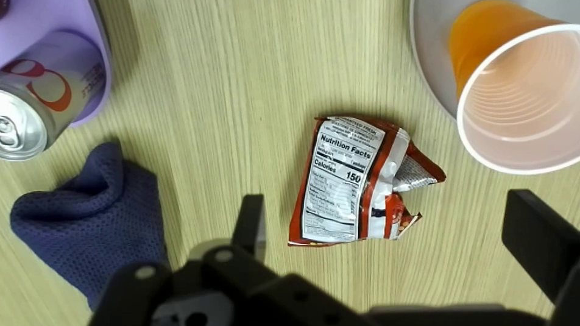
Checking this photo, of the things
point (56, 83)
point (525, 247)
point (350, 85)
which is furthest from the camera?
point (350, 85)

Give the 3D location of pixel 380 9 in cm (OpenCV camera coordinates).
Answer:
(6.8, -11.6, 33.6)

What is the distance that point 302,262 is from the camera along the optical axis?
0.487m

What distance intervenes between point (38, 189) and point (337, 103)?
317 millimetres

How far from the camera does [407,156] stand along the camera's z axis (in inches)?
14.42

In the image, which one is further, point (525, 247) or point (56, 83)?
point (56, 83)

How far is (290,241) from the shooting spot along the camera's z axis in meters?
0.417

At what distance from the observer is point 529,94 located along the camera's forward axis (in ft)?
1.027

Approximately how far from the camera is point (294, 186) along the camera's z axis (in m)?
0.432

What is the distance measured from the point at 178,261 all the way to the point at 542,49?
1.324 ft

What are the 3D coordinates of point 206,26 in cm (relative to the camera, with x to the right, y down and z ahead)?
(-6.6, -10.7, 35.3)

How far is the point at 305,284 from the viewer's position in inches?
3.83

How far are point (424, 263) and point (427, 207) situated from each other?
76 mm

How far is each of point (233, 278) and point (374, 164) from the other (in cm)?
25.9

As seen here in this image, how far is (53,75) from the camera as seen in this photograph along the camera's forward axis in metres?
0.305

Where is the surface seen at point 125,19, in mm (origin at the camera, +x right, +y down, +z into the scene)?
(-130, -113, 355)

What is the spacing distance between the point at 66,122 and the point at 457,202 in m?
0.341

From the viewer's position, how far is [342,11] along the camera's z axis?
0.337m

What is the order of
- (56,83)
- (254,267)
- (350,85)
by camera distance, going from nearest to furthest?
(254,267), (56,83), (350,85)

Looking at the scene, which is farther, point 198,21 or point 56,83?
point 198,21

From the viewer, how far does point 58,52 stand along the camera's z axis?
32.4 centimetres

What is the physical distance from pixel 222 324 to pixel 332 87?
0.917 feet

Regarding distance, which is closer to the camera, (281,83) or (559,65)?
(559,65)
